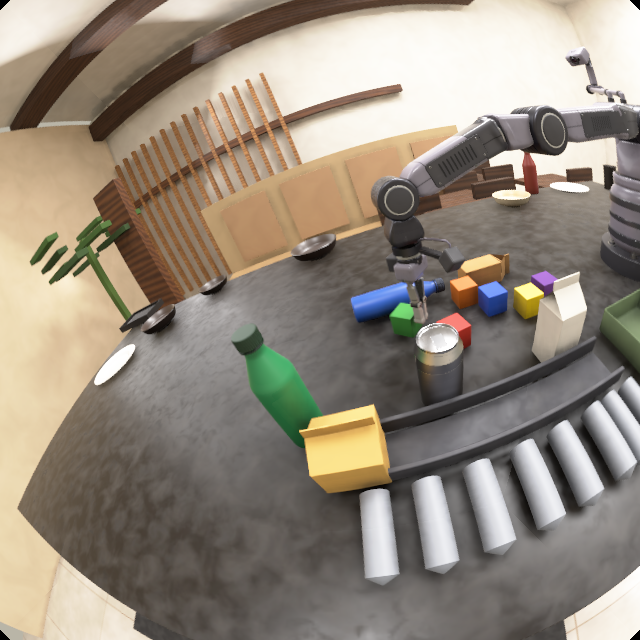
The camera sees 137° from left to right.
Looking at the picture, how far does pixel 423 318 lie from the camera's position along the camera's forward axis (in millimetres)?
428

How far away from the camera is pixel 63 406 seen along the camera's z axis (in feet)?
5.230

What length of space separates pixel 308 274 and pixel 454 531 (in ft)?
2.698

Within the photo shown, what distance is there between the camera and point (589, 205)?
61.3 cm

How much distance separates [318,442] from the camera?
264mm

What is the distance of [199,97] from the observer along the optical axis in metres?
2.415

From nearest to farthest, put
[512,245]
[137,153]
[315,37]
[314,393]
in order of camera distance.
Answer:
[314,393] < [512,245] < [315,37] < [137,153]

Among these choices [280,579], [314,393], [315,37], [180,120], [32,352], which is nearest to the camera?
[280,579]

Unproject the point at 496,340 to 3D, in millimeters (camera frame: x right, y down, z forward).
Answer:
(296, 34, 383)

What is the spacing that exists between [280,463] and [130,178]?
14.157 feet

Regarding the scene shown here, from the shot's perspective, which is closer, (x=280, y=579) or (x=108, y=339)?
(x=280, y=579)

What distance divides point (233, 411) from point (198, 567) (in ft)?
0.979

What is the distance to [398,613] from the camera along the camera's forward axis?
0.460 feet

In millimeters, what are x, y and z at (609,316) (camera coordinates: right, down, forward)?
(464, -6, 249)

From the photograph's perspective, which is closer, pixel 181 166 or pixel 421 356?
pixel 421 356

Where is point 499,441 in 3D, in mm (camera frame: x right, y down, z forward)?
(198, 134, 229)

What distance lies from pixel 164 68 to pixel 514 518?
14.346ft

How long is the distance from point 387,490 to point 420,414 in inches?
3.97

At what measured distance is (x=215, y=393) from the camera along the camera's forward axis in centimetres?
54.4

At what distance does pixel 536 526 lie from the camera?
0.480ft

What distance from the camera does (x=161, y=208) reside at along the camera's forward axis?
3.192 metres

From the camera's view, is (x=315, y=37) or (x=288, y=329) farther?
(x=315, y=37)

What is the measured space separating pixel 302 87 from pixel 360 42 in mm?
1022
